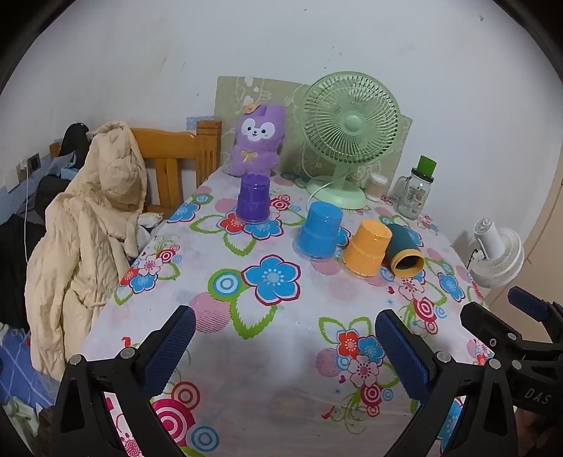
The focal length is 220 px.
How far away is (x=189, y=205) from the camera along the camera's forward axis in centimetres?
42.7

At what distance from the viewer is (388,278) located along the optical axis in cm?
34.6

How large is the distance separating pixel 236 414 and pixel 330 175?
0.656 metres

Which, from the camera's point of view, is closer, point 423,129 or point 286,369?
point 286,369

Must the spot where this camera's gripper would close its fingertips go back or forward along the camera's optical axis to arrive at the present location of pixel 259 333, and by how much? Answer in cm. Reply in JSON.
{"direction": "forward", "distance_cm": 10.8}

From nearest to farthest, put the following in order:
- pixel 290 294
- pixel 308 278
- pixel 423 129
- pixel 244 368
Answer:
pixel 244 368 < pixel 290 294 < pixel 308 278 < pixel 423 129

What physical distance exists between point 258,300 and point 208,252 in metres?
0.118

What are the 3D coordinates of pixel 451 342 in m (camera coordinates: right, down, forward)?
(0.271, 0.158, 0.244)

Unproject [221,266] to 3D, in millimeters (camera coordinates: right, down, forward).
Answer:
(-92, 32, 311)

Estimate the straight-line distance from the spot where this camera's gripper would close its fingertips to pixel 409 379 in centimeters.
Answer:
8.6

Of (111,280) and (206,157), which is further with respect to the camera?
(206,157)

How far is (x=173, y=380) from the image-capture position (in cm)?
17.0

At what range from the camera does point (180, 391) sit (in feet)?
0.536

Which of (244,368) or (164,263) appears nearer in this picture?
(244,368)

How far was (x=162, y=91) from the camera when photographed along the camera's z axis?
1.574ft

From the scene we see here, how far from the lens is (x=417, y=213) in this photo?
537 millimetres

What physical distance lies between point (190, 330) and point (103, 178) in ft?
1.965

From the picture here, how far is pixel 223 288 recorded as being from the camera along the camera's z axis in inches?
11.06

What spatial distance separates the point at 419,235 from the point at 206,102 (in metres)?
0.719

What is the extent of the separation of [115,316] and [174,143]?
55.5 cm

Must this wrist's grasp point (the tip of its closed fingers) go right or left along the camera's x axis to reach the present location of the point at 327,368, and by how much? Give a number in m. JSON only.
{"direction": "right", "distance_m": 0.049}

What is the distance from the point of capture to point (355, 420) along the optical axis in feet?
0.531

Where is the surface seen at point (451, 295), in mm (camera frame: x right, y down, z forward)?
(338, 102, 328)

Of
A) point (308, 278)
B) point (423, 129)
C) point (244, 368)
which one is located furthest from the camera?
point (423, 129)

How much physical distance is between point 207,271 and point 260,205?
0.159m

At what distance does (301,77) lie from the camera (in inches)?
18.51

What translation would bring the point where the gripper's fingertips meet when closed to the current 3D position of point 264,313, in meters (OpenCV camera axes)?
(-0.023, 0.052, 0.131)
